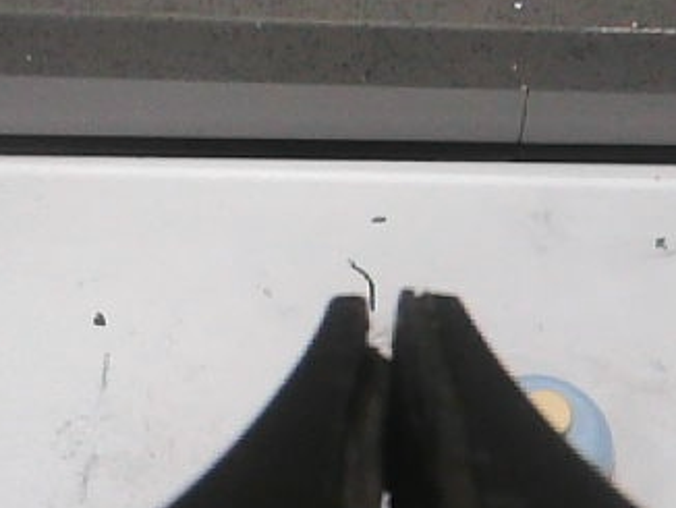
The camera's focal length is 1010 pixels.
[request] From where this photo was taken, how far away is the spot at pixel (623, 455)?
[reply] roughly 442 mm
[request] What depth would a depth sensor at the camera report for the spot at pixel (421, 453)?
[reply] roughly 96 mm
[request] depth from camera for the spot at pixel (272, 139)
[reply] roughly 568 mm
